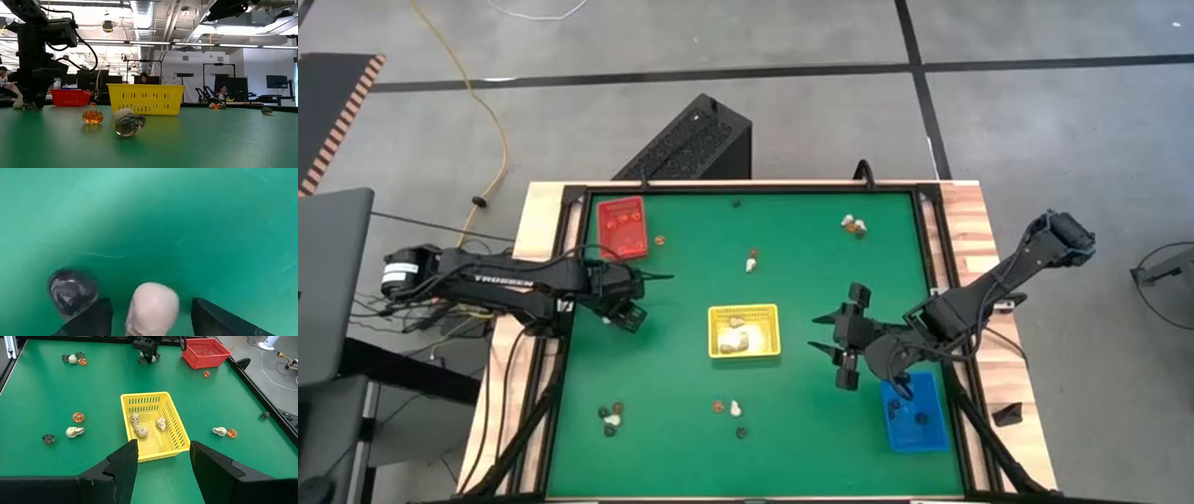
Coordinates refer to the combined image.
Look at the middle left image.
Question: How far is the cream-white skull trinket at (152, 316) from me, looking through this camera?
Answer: 9.4 cm

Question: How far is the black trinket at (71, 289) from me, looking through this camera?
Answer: 9.5 cm

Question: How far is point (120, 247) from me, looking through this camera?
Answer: 10.3 cm

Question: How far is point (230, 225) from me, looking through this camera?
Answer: 10.4 cm

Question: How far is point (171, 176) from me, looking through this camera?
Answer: 9.9 cm

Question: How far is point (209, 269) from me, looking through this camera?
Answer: 10.6 cm

